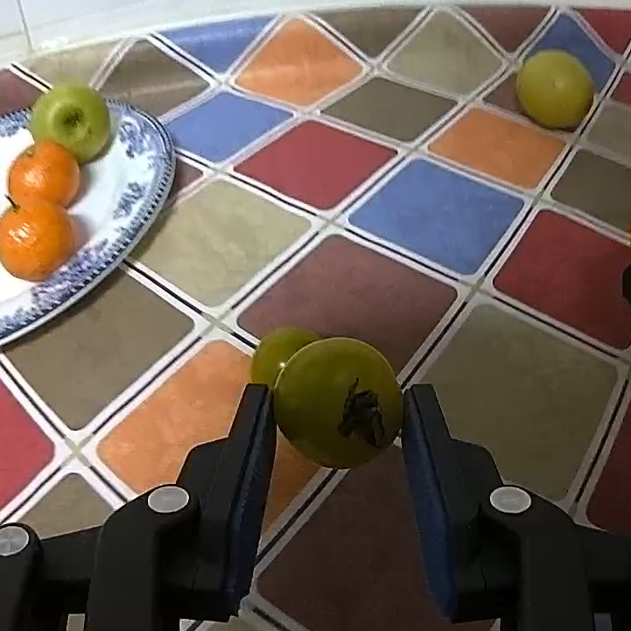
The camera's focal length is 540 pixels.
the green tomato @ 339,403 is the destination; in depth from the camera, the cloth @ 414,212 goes closer
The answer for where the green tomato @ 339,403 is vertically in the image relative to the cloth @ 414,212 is down.
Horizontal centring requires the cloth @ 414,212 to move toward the left.
